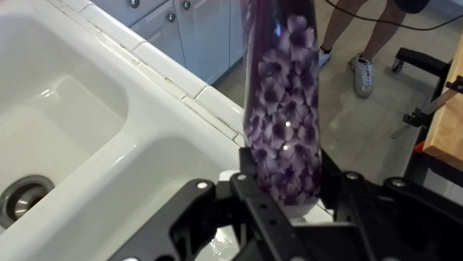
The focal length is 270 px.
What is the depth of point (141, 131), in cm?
43.7
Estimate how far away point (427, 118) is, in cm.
80.4
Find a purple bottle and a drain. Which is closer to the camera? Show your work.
Purple bottle: at (282, 131), depth ~ 14.3 cm
Drain: at (28, 190), depth ~ 56.0 cm
Depths: 14.3 < 56.0
Closer to the camera: purple bottle
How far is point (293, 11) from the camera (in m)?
0.136
